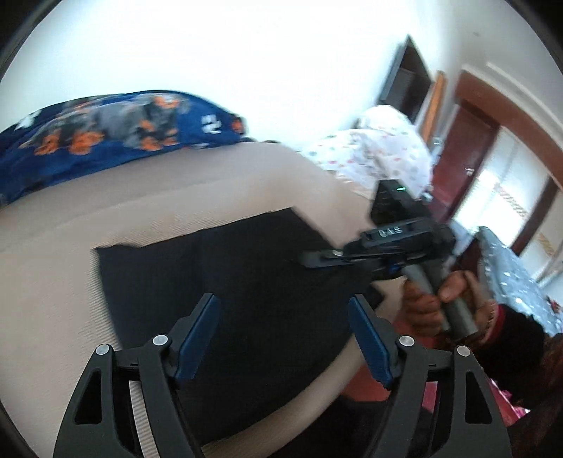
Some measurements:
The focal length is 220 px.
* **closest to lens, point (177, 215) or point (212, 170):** point (177, 215)
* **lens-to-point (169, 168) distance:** 42.8 cm
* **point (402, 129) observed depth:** 102.3 cm
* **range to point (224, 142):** 60.5 cm
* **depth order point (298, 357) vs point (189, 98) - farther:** point (189, 98)
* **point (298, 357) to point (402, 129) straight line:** 132.4 cm
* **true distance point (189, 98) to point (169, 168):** 25.1 cm
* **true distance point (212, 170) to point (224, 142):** 19.6 cm
